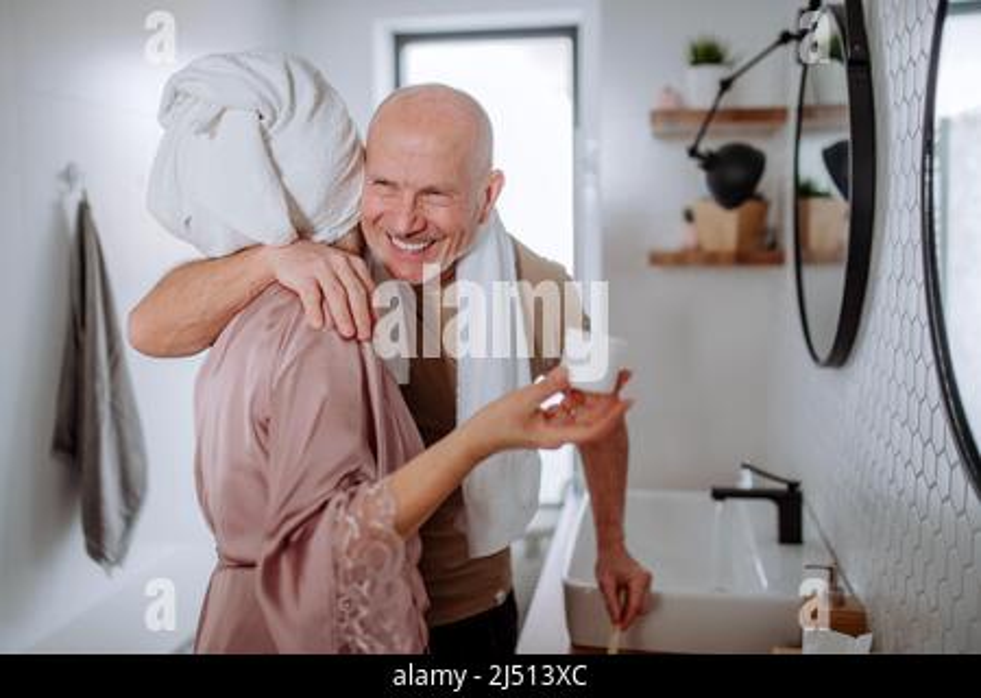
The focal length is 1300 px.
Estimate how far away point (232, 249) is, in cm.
199.3
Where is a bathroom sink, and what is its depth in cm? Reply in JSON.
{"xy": [696, 576], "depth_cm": 251.2}
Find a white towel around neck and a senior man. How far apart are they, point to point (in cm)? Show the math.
White towel around neck: at (480, 387), depth ≈ 204.3 cm
Senior man: at (336, 295), depth ≈ 196.0 cm
Difference in the image plane ≈ 25.8 cm
Depth difference = 204.3 - 196.0 = 8.3 cm
Distance = √(difference in the image plane² + depth difference²) = √(25.8² + 8.3²) = 27.1 cm
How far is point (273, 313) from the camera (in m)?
1.962
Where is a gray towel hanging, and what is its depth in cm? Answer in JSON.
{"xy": [97, 406], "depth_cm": 235.8}
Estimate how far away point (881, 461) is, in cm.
235.4
